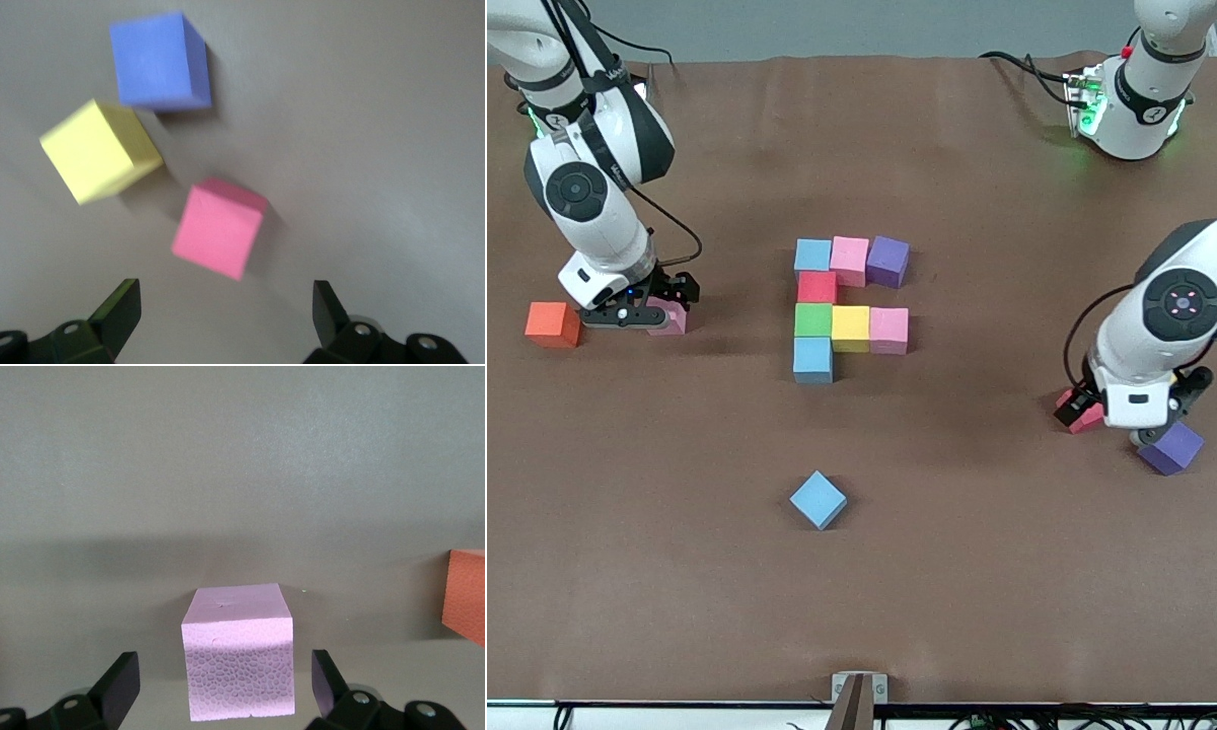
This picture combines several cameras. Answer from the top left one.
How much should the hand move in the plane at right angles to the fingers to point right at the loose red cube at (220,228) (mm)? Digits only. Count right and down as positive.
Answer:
(-9, -21)
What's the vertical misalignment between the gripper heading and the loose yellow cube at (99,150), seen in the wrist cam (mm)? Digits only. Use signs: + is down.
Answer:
-84
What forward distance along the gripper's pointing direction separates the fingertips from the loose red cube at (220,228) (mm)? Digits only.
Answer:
72
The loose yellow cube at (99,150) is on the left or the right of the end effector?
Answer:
left
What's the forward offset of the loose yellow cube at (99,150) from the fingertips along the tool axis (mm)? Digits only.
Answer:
79
